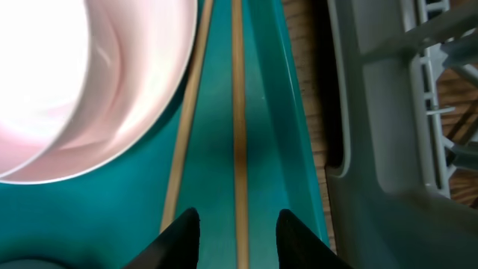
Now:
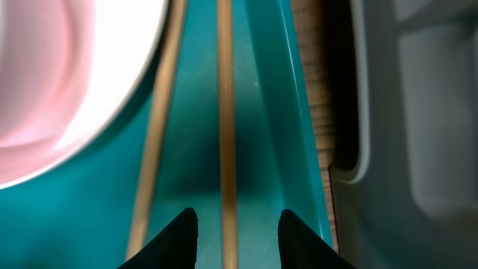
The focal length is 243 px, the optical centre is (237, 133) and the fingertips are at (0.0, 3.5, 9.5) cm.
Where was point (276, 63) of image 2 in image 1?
[278, 82]
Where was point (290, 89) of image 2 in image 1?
[290, 103]
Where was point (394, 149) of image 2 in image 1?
[365, 148]
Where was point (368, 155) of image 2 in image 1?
[349, 156]
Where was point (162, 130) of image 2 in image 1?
[188, 133]
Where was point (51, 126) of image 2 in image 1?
[105, 130]
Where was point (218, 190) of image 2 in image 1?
[232, 189]
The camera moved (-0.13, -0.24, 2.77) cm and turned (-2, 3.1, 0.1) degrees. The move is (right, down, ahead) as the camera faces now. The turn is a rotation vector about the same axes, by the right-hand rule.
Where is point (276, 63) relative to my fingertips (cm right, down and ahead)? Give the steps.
Match in image 1: (278, 82)
Lens distortion: small
With the camera's turn undone = (278, 82) rotated by (2, -3.1, -0.1) degrees = (265, 73)
Disparity in x = 265 - 276 = -11 px
Pixels from centre = 265 - 237 = 28 px
Depth = (focal length × move right - pixels from centre × move ahead) / disparity = (243 × (-0.13) - 28 × 2.77) / (-11) = (-31.59 - 77.56) / (-11) = -109.15 / (-11) = 9.9 cm
Right of the camera = (x - centre x) × depth / focal length = (276 - 237) × 9.9 / 243 = 1.6 cm
Down from the camera = (y - centre y) × depth / focal length = (63 - 133) × 9.9 / 243 = -2.9 cm
Offset = (right, down, depth) - fingertips = (1.6, -2.9, 9.9) - (0.0, 3.5, 9.5) = (1.6, -6.4, 0.4) cm
Is that point where the fingertips would close? no
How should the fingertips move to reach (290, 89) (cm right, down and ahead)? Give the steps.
Match in image 1: (290, 103)
Lens distortion: small
With the camera's turn undone = (290, 103) rotated by (2, -3.1, -0.1) degrees = (277, 95)
Disparity in x = 277 - 290 = -13 px
Pixels from centre = 277 - 237 = 40 px
Depth = (focal length × move right - pixels from centre × move ahead) / disparity = (243 × (-0.13) - 40 × 2.77) / (-13) = (-31.59 - 110.8) / (-13) = -142.39 / (-13) = 11.0 cm
Right of the camera = (x - centre x) × depth / focal length = (290 - 237) × 11.0 / 243 = 2.4 cm
Down from the camera = (y - centre y) × depth / focal length = (89 - 133) × 11.0 / 243 = -2.0 cm
Offset = (right, down, depth) - fingertips = (2.4, -2.0, 11.0) - (0.0, 3.5, 9.5) = (2.4, -5.5, 1.5) cm
Is that point where the fingertips would close? no
